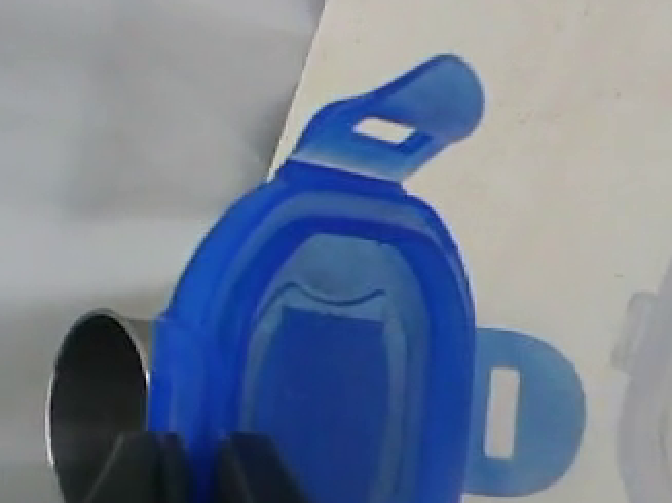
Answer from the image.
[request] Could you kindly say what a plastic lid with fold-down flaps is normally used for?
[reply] Sealing a food container.
[request] Distance of the point at (541,317) from the lens, in meters?
[reply] 0.42
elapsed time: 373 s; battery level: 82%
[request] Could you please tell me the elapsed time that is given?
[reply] 373 seconds.
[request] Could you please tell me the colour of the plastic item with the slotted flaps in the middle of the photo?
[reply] It is blue.
[request] Where along the depth axis is the point at (578,37), counting from the camera, in meters?
[reply] 0.42
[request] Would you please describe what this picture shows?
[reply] A blue plastic lid with slotted flaps is seen close up beside a round metal object, with a pale surface behind them and part of a clear or whitish item at the right edge.
[request] Measure the point at (541,317) to the metal cup at pixel (93,417), straight line. Give it in meters.
[reply] 0.19
